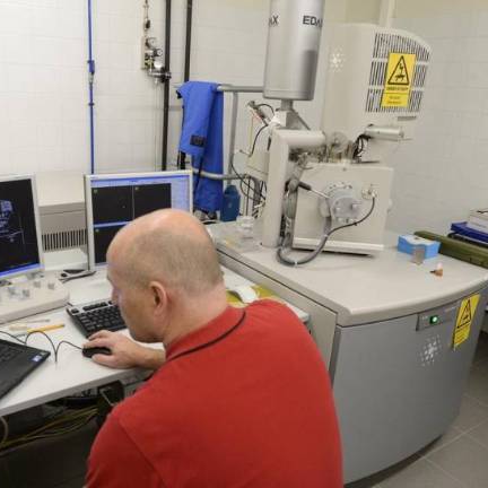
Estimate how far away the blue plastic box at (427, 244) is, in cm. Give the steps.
Opposite edges: (397, 241), (439, 251)
Physical size: about 19.2 cm
Size in pixels = sqrt((439 - 397)^2 + (251 - 241)^2) = 43 px
Focal length: about 500 px
Distance = focal length * physical size / size in pixels = 500 * 19.2 / 43 = 223.3 cm
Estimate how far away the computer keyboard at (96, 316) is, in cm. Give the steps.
Opposite edges: (73, 323), (120, 312)
Physical size: about 16.3 cm
Size in pixels = sqrt((120 - 73)^2 + (323 - 312)^2) = 48 px
Distance = focal length * physical size / size in pixels = 500 * 16.3 / 48 = 169.8 cm
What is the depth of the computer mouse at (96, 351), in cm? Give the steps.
Opposite edges: (82, 353), (110, 350)
Physical size: about 8.6 cm
Size in pixels = sqrt((110 - 82)^2 + (353 - 350)^2) = 28 px
Distance = focal length * physical size / size in pixels = 500 * 8.6 / 28 = 153.6 cm
